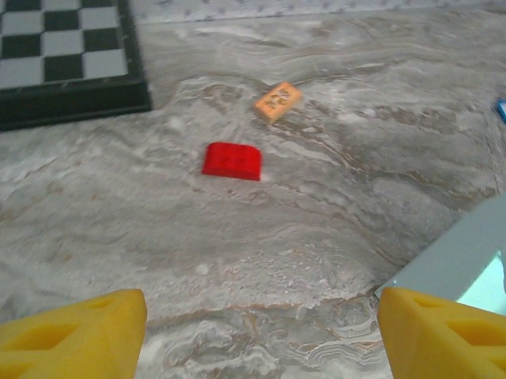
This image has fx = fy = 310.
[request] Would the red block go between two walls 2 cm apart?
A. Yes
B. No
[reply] B
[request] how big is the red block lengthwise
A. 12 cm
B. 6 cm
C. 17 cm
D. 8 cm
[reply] B
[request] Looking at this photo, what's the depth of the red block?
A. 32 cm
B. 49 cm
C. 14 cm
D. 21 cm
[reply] A
